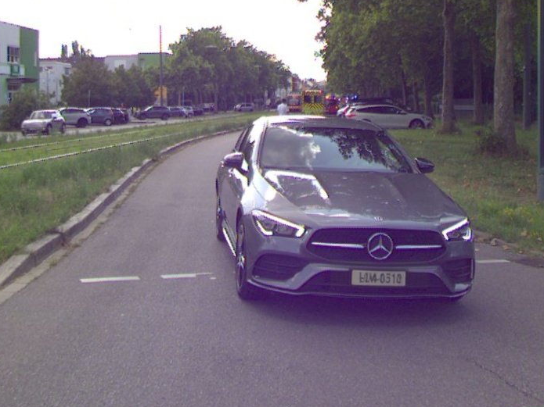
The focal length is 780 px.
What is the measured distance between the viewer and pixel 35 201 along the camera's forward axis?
1071cm

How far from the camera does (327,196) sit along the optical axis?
5.89m

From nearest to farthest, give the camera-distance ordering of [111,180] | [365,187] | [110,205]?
[365,187] < [110,205] < [111,180]

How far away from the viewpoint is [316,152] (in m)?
8.96

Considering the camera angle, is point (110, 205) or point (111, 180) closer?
point (110, 205)

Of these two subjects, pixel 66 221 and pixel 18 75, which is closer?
pixel 66 221

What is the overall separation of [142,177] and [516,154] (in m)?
9.31

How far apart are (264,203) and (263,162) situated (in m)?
1.04

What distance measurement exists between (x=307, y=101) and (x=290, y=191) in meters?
68.8

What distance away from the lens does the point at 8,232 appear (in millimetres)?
7992

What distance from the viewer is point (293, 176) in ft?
20.9

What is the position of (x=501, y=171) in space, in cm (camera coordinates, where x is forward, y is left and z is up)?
(1617, -459, 66)

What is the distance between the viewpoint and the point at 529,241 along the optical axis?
30.6ft

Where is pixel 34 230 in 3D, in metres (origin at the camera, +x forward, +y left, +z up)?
(7.93, 2.45, -0.27)

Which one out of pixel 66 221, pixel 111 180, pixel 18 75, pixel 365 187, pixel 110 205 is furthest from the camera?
pixel 18 75

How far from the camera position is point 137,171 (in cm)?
1608

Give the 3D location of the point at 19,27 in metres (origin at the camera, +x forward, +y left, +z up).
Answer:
(74.34, 25.27, 16.80)

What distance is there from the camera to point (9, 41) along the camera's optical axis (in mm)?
72151

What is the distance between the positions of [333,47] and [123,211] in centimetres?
5582

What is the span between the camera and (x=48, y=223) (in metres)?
8.47

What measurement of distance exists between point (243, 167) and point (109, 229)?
9.65ft

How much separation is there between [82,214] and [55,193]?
2332 millimetres
